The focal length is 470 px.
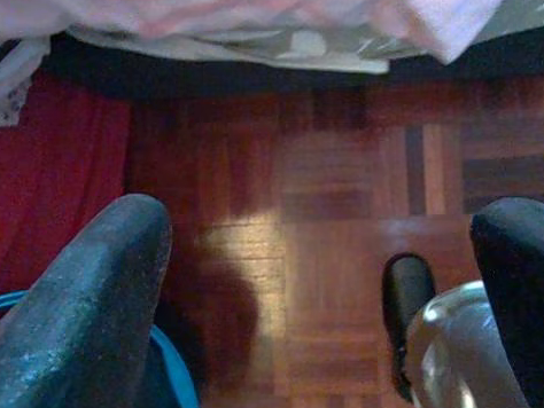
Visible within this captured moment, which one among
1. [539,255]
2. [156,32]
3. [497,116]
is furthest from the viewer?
[497,116]

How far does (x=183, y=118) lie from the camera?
0.680m

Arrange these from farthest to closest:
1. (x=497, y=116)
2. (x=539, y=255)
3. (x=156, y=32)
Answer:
(x=497, y=116)
(x=156, y=32)
(x=539, y=255)

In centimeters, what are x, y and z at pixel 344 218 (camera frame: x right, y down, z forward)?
(10.3, 2.0, 65.8)

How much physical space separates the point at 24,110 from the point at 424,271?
508mm

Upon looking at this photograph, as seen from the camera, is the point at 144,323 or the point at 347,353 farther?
the point at 347,353

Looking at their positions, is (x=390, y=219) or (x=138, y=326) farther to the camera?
(x=390, y=219)

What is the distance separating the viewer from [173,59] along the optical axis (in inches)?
16.75

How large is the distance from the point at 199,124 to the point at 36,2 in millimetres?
416

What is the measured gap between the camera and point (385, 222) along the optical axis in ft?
2.131

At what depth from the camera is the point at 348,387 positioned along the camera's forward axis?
0.667 metres

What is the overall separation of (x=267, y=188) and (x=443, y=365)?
406mm

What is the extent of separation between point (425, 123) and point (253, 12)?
43.3 centimetres

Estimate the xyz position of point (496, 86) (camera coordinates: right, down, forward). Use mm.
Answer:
(308, -162, 620)

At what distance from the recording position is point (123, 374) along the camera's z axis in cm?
7.4

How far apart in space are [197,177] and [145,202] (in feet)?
1.967

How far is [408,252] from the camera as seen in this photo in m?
0.645

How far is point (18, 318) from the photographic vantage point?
0.062 metres

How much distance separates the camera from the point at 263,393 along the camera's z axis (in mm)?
686

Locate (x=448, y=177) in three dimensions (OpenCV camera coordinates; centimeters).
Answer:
(24.5, -3.8, 63.7)

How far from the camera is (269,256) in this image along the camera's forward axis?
67.6cm

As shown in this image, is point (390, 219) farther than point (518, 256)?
Yes

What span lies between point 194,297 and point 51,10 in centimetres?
49.4
